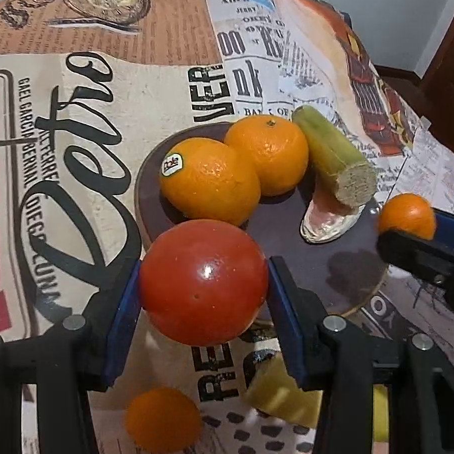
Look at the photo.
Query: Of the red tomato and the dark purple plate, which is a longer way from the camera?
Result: dark purple plate
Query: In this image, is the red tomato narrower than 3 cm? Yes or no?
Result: no
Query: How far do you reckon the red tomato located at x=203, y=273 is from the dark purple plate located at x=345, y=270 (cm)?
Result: 13.9
